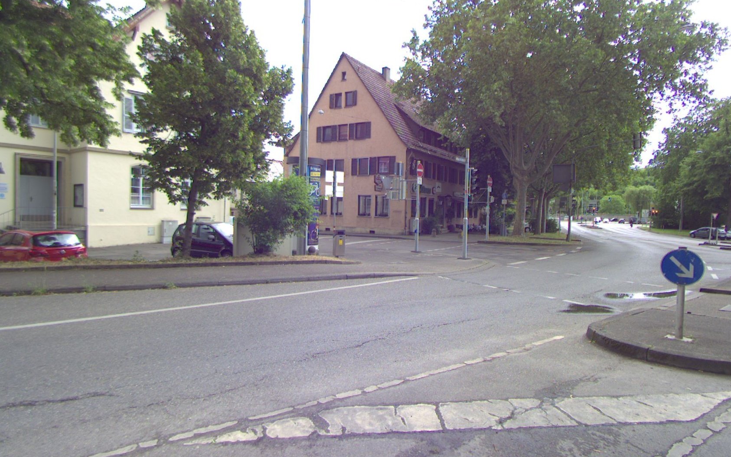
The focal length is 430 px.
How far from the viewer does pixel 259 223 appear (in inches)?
478

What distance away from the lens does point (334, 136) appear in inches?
1409

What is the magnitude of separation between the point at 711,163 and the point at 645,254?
54482 millimetres

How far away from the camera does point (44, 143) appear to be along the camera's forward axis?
68.1 feet

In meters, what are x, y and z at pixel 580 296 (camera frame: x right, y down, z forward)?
(4.29, 1.31, 8.66)

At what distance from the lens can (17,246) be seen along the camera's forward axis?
11955 mm

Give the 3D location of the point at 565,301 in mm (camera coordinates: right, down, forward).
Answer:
(3756, 1318, 8135)

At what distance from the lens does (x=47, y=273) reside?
827 centimetres

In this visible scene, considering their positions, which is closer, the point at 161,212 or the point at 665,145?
the point at 161,212

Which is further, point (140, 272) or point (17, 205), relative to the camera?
point (17, 205)

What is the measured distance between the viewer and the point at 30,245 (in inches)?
469

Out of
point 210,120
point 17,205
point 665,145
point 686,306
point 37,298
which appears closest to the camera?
point 37,298

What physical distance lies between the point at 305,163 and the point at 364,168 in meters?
16.6

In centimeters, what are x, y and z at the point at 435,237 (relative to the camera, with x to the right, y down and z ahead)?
(463, 55, 2849)

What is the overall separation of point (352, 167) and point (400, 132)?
4.72 meters

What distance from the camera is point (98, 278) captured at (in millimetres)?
8041

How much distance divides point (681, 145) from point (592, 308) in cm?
8321

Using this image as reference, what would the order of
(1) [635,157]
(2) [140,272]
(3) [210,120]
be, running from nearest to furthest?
(2) [140,272]
(3) [210,120]
(1) [635,157]

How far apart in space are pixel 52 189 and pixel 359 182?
20.8m

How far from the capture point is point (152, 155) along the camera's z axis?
11211mm

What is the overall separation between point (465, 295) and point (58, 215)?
2189 cm

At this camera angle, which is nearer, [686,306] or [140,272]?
[686,306]

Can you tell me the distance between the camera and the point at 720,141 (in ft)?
193
